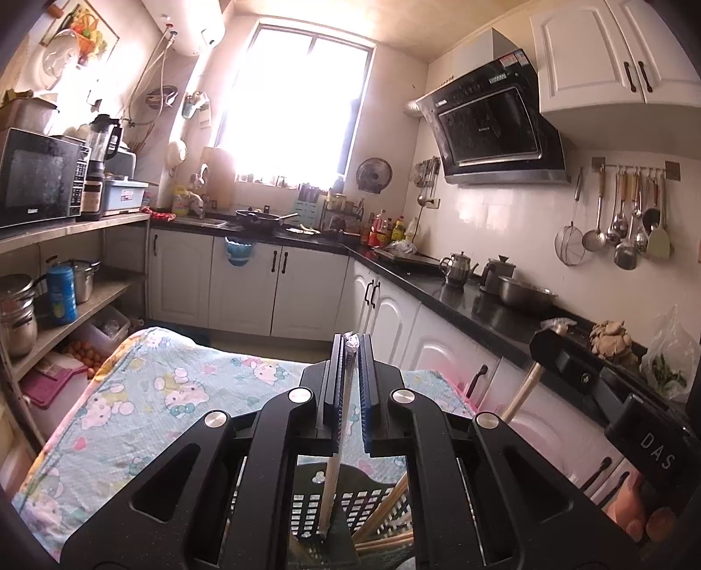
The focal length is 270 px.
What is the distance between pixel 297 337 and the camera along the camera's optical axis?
1707 mm

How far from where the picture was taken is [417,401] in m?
0.074

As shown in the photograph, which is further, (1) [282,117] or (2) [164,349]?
(1) [282,117]

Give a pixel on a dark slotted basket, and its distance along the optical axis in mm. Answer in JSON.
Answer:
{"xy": [351, 504], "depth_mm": 195}

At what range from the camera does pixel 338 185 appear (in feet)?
6.886

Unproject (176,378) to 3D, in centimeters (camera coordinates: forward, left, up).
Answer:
(41.3, 33.1, -18.8)

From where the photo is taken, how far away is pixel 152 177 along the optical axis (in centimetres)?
136.5

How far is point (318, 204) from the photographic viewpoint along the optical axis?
205.2 cm

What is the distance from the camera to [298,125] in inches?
77.13

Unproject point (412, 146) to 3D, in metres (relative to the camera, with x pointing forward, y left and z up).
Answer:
(2.124, -0.542, 1.168)

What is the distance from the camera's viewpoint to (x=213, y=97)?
1583 mm

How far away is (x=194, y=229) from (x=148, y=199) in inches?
17.50

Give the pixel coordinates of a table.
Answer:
(132, 408)

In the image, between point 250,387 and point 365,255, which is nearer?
point 250,387

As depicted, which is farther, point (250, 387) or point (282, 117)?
point (282, 117)

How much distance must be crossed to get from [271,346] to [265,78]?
7.092ft

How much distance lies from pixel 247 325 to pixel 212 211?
35.49 inches

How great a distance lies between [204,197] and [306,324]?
45.35 inches

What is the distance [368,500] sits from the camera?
0.199 meters
